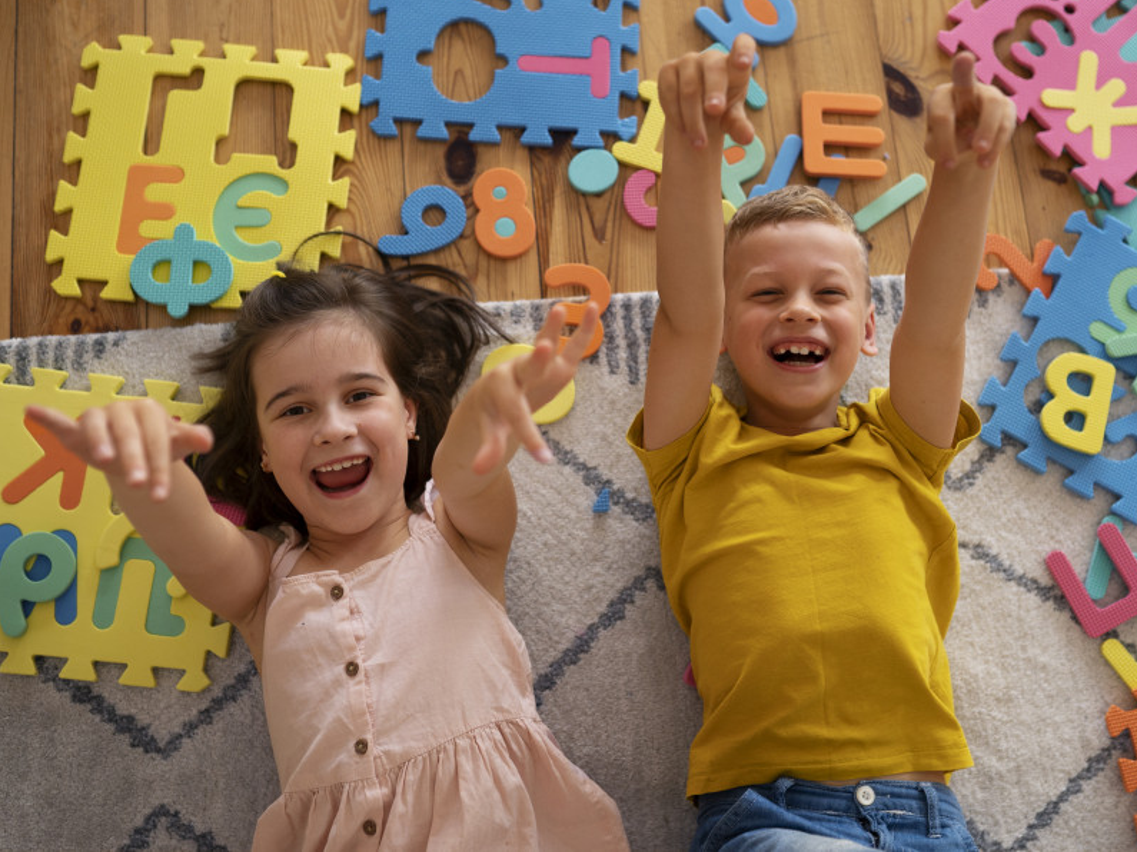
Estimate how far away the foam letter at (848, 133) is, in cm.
143.8
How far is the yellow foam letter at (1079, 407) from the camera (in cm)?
135.0
